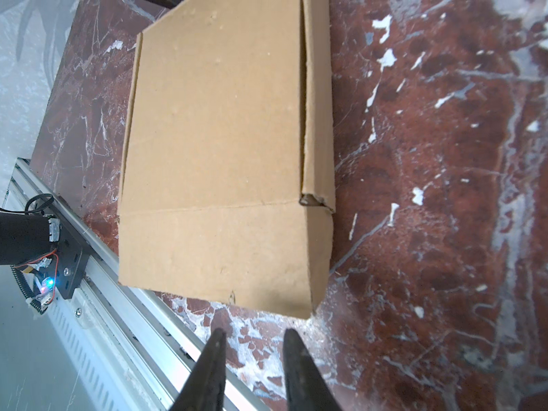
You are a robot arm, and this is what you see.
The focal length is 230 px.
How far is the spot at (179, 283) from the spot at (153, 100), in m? approximately 0.128 metres
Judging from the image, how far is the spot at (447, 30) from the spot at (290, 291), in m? approximately 0.158 metres
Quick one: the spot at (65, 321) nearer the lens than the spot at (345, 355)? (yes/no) no
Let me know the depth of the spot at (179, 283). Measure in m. approximately 0.136 metres
